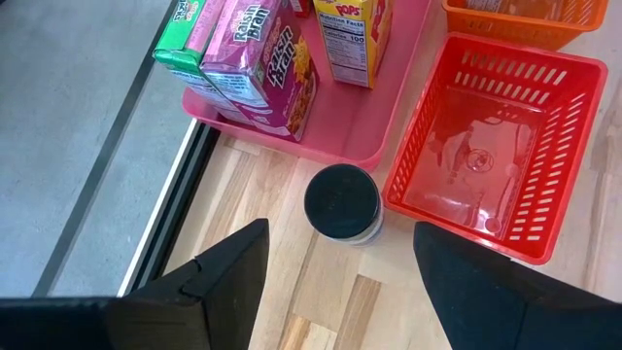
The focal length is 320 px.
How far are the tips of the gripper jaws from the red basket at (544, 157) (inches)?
8.8

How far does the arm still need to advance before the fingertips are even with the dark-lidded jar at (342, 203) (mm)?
71

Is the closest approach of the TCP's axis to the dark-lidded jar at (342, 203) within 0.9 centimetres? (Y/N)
N

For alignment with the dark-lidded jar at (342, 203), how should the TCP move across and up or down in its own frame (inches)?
0.2 to the right / 0.8 down

